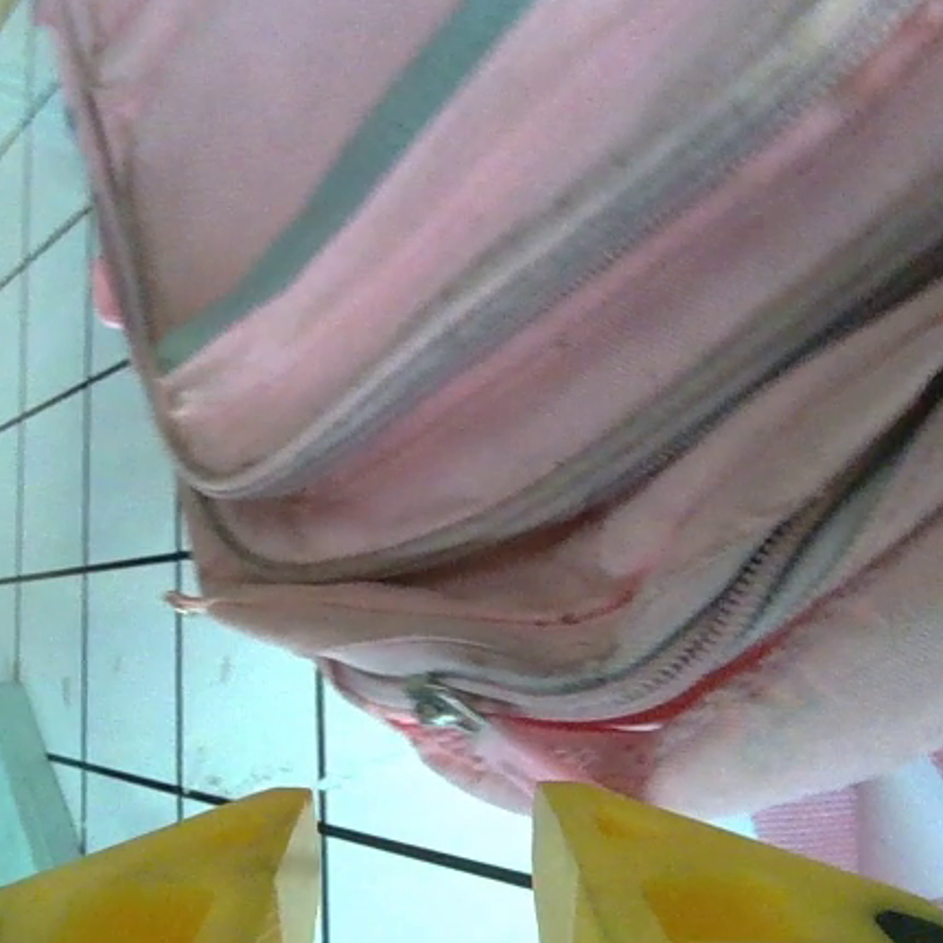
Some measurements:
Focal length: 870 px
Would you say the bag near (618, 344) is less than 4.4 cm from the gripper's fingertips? no
